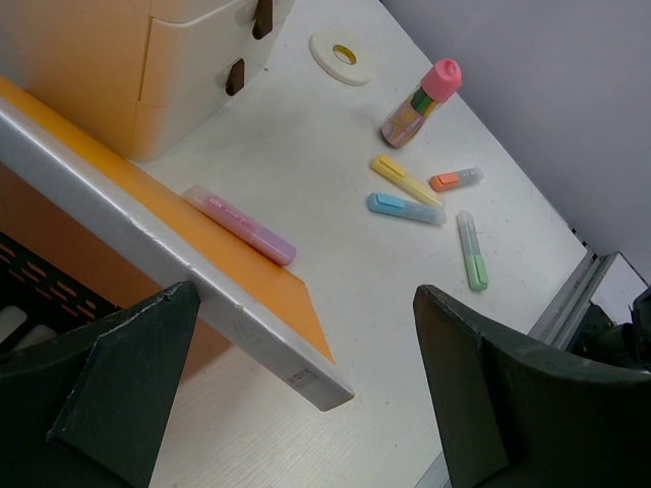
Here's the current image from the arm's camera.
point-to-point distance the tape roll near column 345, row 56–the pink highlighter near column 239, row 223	38.8 cm.
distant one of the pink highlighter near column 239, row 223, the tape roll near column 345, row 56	The tape roll.
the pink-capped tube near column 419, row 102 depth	51.0 cm.
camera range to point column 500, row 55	73.6 cm.
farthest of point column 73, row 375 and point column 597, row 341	Point column 597, row 341.
